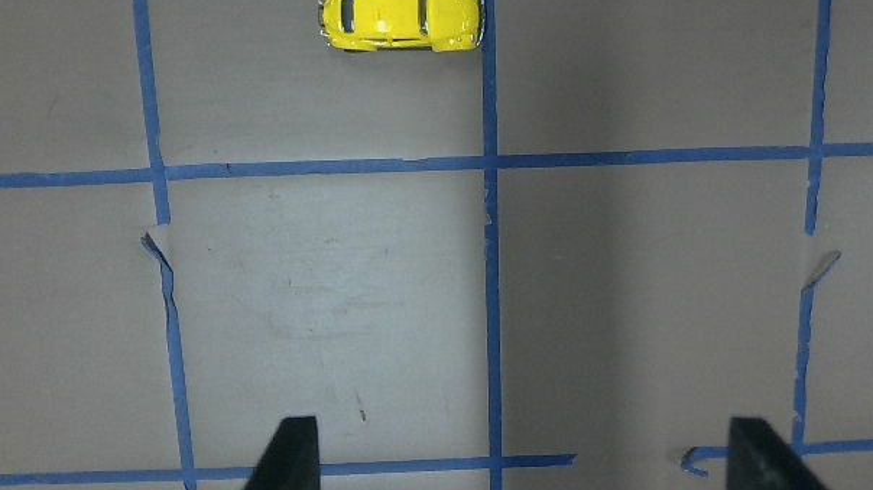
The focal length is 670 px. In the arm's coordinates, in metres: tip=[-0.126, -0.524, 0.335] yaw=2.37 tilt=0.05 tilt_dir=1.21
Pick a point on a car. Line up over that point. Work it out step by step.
Car: pixel (364, 16)
Spot straight below the gripper: (473, 199)
Gap right in the image ≈ -0.073 m
Gap up in the image ≈ 0.131 m
Image right, in the arm's axes = (cos(yaw), sin(yaw)) = (cos(2.37), sin(2.37)) = (-0.717, 0.697)
Image up, in the arm's axes = (-sin(yaw), cos(yaw)) = (-0.697, -0.717)
Move = gap right · image right + gap up · image up = -0.073 · (-0.717, 0.697) + 0.131 · (-0.697, -0.717) = (-0.039, -0.145) m
New position = tip + move = (-0.126, -0.524) + (-0.039, -0.145) = (-0.165, -0.669) m
Distance to move = √((-0.039)² + (-0.145)²) = 0.150 m
Lined up before the move (within 0.02 m)? 0.150 ≥ 0.02, so no
